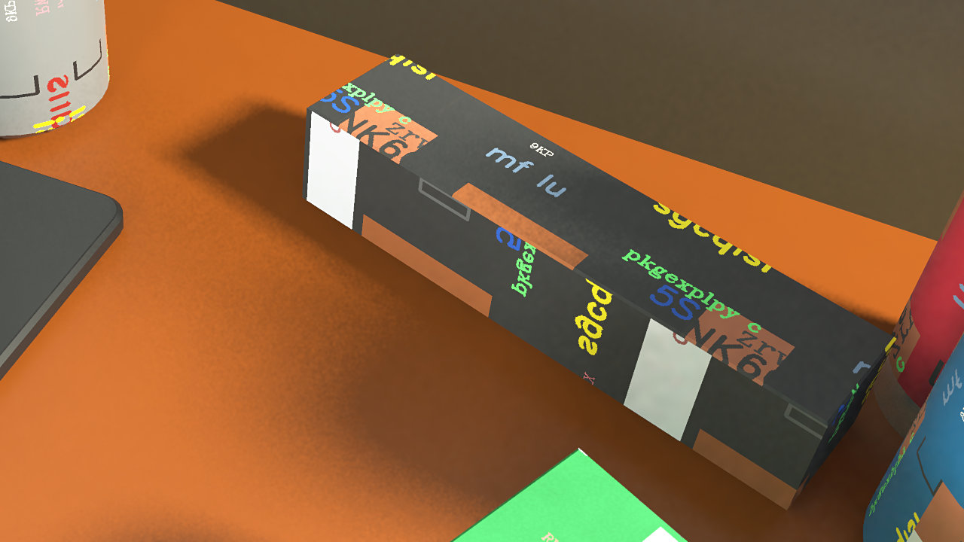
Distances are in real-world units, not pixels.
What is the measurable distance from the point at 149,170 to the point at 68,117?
0.035m

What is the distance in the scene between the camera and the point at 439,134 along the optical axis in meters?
0.437

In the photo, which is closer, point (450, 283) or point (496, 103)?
point (450, 283)

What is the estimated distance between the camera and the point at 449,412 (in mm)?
405

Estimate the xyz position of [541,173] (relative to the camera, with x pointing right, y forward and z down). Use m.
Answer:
(0.019, 0.429, -0.032)

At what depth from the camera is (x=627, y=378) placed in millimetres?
408

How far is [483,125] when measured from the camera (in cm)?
44.4

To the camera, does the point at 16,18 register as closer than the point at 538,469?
No

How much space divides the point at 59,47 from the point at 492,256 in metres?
0.165

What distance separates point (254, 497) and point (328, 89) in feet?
0.639

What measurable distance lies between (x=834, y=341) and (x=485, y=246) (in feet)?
0.361

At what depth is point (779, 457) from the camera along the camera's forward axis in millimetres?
385

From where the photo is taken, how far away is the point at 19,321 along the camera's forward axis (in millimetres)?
398

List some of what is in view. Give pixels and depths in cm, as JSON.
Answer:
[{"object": "box", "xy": [595, 275], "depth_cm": 39.8}]

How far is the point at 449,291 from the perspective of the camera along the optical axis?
0.441m

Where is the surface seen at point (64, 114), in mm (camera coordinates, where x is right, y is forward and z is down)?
(-147, 467, -55)

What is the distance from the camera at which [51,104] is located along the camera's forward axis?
0.460 m

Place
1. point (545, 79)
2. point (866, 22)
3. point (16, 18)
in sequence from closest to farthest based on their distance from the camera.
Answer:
point (16, 18) < point (866, 22) < point (545, 79)
